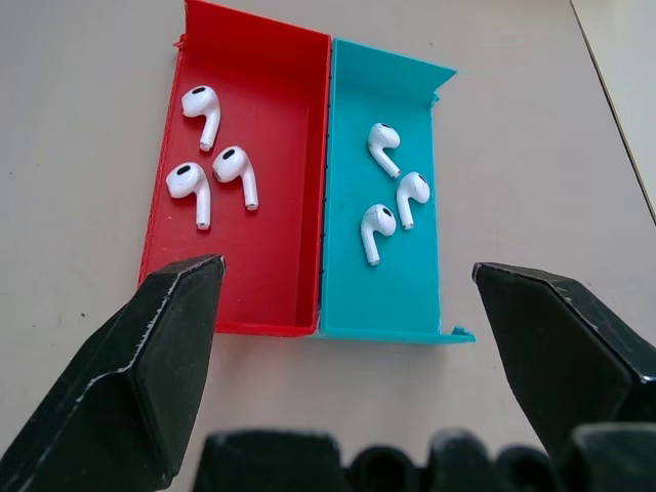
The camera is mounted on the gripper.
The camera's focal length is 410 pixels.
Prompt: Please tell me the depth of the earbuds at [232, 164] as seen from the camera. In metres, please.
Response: 0.19 metres.

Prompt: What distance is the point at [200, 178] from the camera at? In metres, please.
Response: 0.18 metres.

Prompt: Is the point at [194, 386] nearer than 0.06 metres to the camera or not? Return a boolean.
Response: False

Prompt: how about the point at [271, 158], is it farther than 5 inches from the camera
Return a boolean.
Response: True

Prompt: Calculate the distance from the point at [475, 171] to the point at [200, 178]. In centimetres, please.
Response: 16 centimetres.

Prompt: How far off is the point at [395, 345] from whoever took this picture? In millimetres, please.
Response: 201 millimetres.

